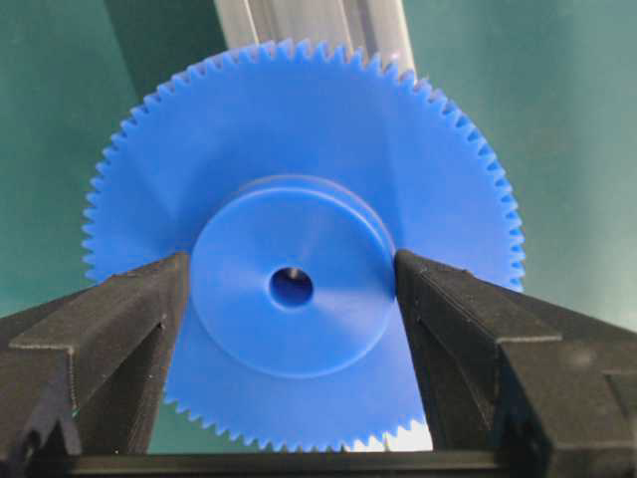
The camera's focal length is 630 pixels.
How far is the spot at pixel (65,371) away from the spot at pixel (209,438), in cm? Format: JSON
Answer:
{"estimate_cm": 20.9}
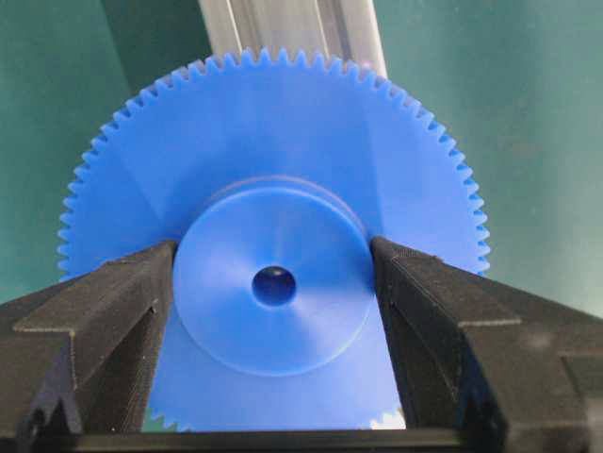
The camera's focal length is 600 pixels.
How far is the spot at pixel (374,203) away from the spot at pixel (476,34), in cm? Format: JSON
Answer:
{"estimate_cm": 10.1}
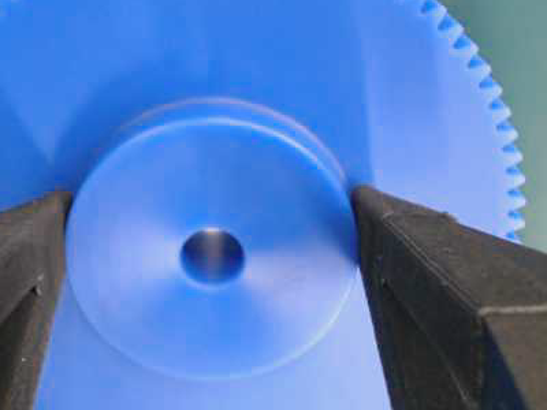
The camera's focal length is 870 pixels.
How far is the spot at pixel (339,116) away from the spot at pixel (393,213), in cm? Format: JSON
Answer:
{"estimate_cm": 3.0}
